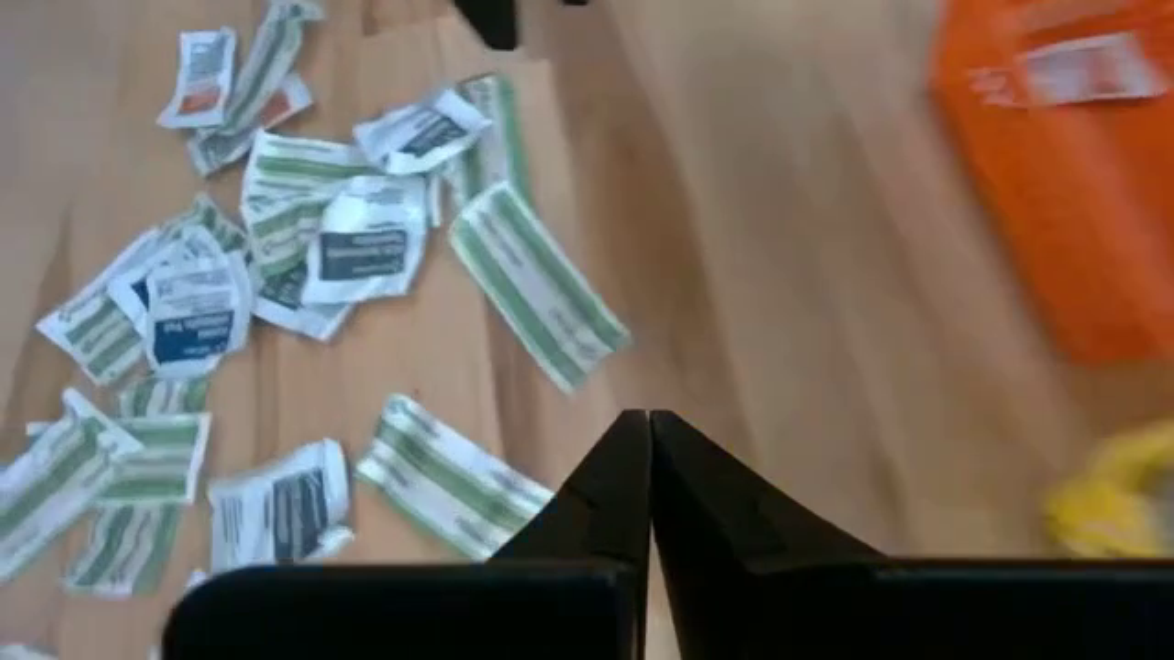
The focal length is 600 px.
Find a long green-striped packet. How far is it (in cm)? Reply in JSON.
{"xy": [459, 492], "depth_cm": 21.2}
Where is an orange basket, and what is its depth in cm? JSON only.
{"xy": [1070, 164], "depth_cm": 21.7}
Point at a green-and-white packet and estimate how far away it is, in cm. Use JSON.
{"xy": [116, 571], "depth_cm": 21.9}
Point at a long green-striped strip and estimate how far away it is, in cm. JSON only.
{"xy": [540, 341], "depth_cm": 22.7}
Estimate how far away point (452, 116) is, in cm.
25.5
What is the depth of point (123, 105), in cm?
29.3
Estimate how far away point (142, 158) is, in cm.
28.0
